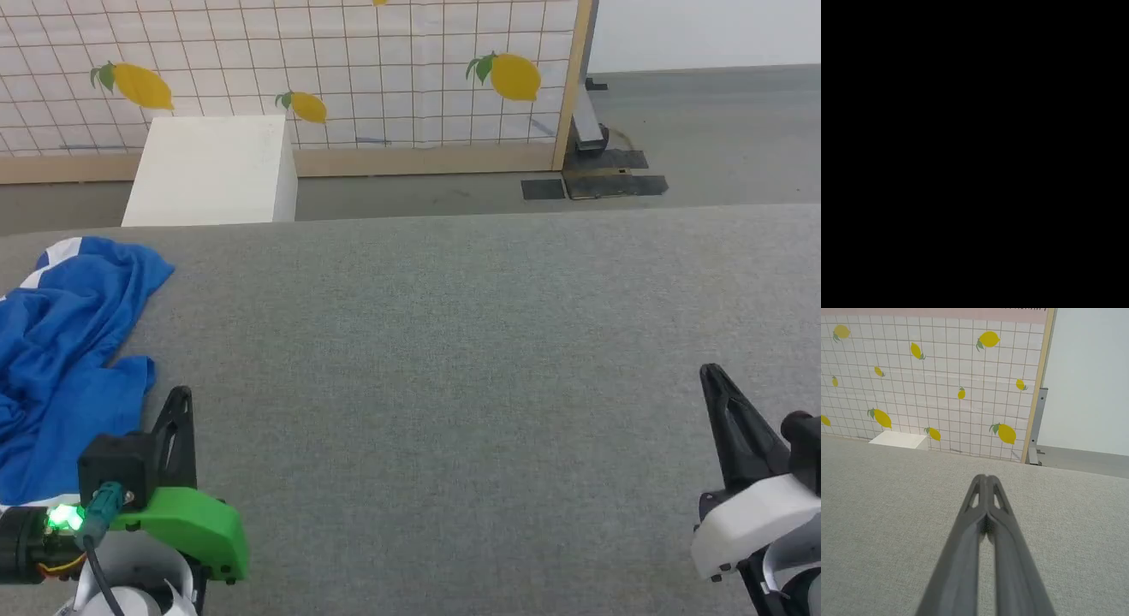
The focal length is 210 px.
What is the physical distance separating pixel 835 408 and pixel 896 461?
0.83 metres

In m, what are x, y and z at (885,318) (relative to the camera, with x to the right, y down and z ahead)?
(-0.325, -0.523, 0.764)

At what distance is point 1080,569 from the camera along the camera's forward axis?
237mm

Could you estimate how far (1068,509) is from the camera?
0.32 m

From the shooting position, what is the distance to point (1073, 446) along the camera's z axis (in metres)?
1.06

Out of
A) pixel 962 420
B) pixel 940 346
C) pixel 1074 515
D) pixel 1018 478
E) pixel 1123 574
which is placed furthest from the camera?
pixel 962 420

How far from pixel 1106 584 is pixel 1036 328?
2.446 feet

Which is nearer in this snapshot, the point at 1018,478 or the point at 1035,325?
the point at 1018,478

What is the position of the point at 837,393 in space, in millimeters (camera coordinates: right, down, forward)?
(-627, -315, 968)

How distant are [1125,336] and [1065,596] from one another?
0.97 meters

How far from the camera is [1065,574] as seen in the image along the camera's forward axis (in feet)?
0.76

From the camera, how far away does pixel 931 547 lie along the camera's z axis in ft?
0.83

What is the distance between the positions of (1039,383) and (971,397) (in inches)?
10.47

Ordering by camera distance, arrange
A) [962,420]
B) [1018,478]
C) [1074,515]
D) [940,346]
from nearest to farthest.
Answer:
[1074,515], [1018,478], [940,346], [962,420]

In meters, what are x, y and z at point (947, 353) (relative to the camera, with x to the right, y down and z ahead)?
(-0.101, -0.404, 0.788)

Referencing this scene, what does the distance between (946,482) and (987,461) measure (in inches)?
4.51

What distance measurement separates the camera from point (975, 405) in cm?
86.9

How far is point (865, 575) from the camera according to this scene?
0.22m

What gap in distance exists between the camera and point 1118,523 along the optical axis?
0.30 m

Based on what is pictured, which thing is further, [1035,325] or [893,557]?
[1035,325]

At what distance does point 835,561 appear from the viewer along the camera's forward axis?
0.23 m

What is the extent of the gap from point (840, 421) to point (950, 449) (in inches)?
22.77

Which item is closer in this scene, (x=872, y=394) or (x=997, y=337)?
(x=997, y=337)
